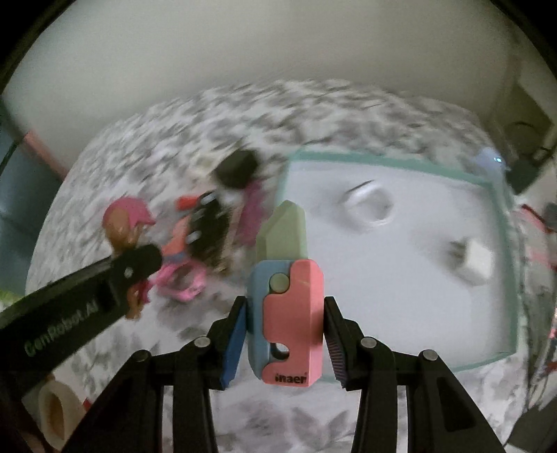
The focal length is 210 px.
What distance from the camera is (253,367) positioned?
105 millimetres

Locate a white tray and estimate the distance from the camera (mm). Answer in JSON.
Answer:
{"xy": [400, 296], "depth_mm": 185}

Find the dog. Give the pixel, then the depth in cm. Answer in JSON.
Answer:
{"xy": [123, 227], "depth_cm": 10.5}

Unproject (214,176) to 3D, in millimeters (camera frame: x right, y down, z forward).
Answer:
(-86, -89, 253)

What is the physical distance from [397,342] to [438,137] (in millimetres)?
333

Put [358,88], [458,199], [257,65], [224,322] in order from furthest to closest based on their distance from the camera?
[257,65] > [358,88] > [458,199] > [224,322]

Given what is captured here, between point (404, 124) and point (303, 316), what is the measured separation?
35.7 centimetres

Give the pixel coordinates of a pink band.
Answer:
(181,279)

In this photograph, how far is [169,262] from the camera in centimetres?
21.4

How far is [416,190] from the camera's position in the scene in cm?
22.6

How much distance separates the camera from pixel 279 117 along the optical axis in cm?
31.0

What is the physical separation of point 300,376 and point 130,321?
24.2cm

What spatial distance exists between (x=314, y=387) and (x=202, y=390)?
152mm

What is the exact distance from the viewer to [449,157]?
0.241 metres

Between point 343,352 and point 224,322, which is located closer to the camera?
point 343,352

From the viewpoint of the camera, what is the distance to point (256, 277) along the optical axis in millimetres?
109

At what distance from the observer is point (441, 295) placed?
176 millimetres

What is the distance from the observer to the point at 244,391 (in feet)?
0.567

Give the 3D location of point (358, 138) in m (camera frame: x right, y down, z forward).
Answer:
(0.112, -0.158, 0.273)

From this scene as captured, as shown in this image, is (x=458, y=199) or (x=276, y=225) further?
(x=458, y=199)
